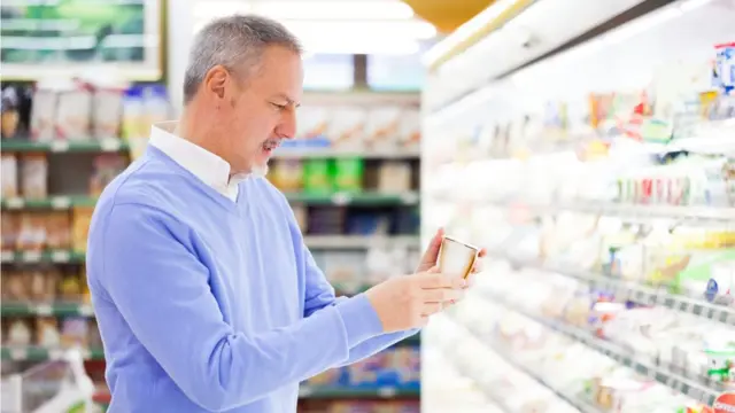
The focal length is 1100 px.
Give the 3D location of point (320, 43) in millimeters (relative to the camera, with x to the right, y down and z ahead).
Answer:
(-393, -1382, 9289)

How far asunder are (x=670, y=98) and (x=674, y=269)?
1.46ft

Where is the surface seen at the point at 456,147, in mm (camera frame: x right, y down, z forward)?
(445, -296, 5504)

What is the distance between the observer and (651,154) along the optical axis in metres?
3.04

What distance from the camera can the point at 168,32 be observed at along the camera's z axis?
22.9ft

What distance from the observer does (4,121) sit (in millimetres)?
6648

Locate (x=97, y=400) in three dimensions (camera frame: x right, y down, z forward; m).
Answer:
(-1.61, 1.16, 6.54)

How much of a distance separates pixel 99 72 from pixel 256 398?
5.17 m

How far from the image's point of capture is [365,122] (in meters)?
6.91

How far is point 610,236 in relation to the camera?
3342 millimetres

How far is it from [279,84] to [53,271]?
5.14 metres

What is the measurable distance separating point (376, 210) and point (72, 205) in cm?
189

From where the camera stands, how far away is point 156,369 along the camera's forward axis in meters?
2.02

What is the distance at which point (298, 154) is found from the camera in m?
6.87

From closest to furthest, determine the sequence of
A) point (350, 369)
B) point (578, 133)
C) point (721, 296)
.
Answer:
point (721, 296)
point (578, 133)
point (350, 369)

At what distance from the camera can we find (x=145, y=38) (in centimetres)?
680

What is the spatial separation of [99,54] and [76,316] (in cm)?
163

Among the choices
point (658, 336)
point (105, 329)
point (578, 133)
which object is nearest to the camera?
point (105, 329)

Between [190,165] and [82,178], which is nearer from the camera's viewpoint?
[190,165]

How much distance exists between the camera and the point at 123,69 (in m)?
6.84

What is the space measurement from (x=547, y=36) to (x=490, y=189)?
1.24m

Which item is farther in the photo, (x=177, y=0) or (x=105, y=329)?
(x=177, y=0)

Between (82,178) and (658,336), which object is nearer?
(658,336)
